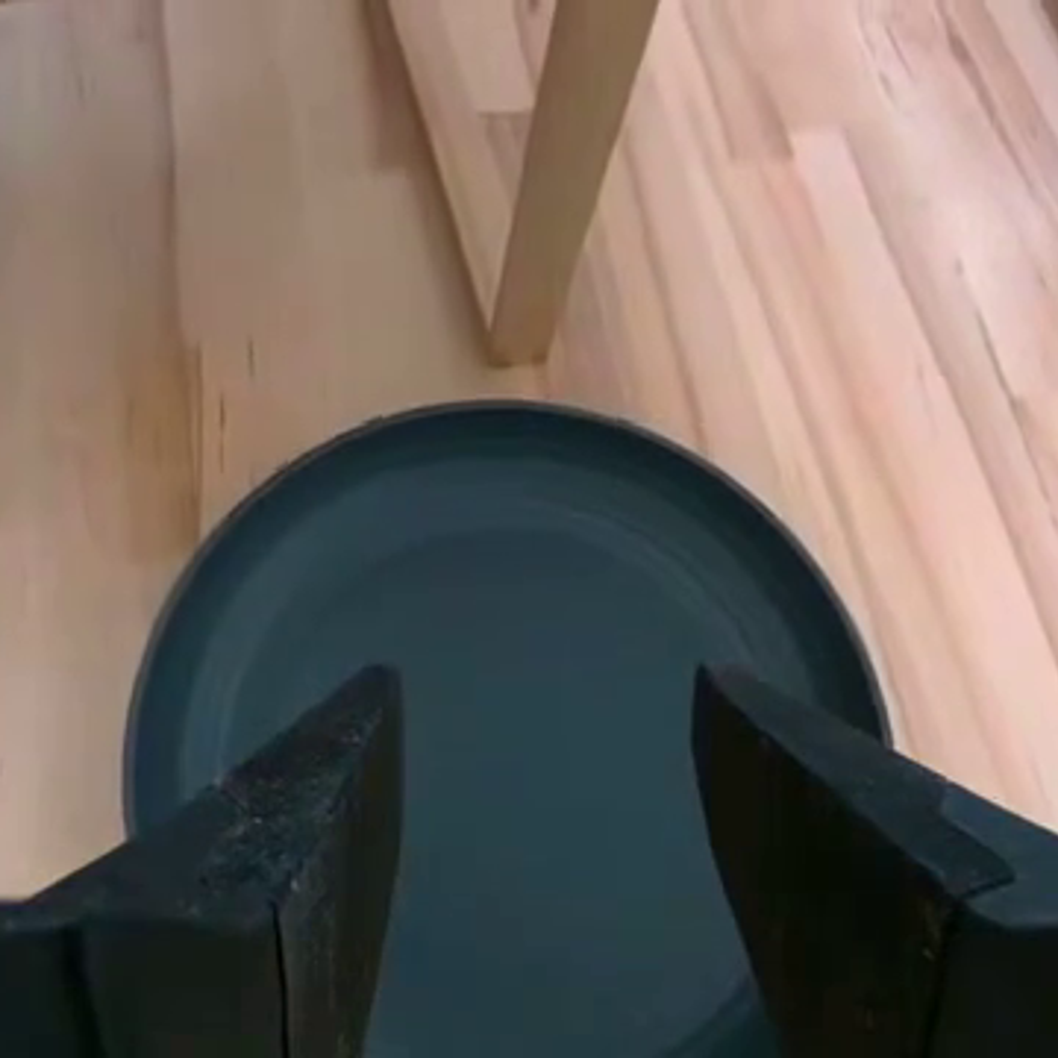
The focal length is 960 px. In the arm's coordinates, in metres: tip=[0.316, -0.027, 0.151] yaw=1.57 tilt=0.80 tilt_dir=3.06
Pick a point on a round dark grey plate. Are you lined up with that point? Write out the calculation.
Round dark grey plate: at (506, 548)
Going straight down, the gripper lands at: (456, 851)
Offset right in the picture: about 0.013 m
Offset up in the picture: about 0.084 m
Picture right, in the arm's axes = (cos(yaw), sin(yaw)) = (cos(1.57), sin(1.57)) = (0.001, 1.000)
Picture up, in the arm's axes = (-sin(yaw), cos(yaw)) = (-1.000, 0.001)
Move = offset right * picture right + offset up * picture up = 0.013 * (0.001, 1.000) + 0.084 * (-1.000, 0.001) = (-0.084, 0.013) m
Goal = tip + move = (0.316, -0.027) + (-0.084, 0.013) = (0.232, -0.014) m
Length of the move = sqrt((-0.084)^2 + 0.013^2) = 0.085 m
Lined up (within 0.02 m)? 0.085 >= 0.02, so no
